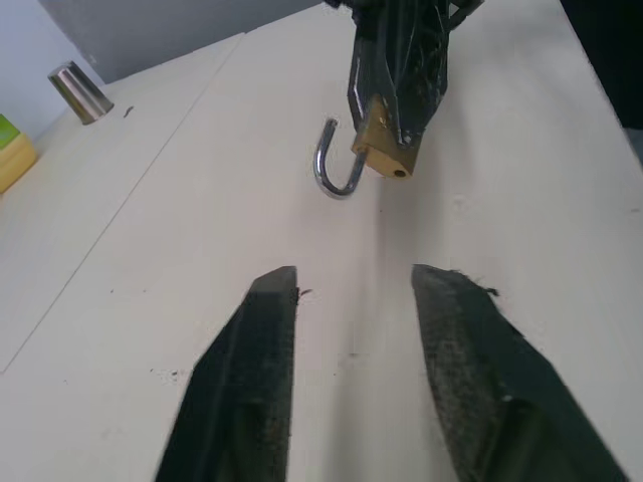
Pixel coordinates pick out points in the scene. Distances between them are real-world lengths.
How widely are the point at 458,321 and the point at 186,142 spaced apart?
38.3 cm

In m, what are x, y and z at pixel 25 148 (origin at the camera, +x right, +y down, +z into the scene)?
(-0.440, -0.140, 0.585)

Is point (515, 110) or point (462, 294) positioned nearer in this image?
point (462, 294)

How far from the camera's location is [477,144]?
0.221 meters

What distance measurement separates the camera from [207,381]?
0.064 m

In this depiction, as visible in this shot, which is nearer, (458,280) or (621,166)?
(458,280)

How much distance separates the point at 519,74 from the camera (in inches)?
9.91

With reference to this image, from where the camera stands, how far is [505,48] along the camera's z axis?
0.278m

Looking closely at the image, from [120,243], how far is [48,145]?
456mm

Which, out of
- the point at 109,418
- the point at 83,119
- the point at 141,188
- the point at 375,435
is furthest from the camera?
the point at 83,119

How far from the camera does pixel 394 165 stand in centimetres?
14.9

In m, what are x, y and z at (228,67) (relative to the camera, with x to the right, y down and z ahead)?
(-0.119, -0.227, 0.513)

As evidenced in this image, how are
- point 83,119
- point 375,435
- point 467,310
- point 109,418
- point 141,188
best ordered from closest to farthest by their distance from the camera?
point 467,310
point 375,435
point 109,418
point 141,188
point 83,119

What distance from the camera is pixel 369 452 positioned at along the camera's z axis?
138mm

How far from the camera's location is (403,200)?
0.212m

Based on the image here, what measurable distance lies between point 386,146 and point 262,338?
9.2 cm

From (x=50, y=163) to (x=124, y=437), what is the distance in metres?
0.522

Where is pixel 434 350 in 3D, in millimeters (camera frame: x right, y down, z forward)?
(24, 23, 82)

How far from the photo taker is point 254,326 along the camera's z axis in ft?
0.241

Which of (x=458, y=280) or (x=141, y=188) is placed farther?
(x=141, y=188)

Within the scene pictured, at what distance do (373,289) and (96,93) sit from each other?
2.029 feet

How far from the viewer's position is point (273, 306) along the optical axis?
0.080 m

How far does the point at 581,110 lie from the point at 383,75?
142 mm
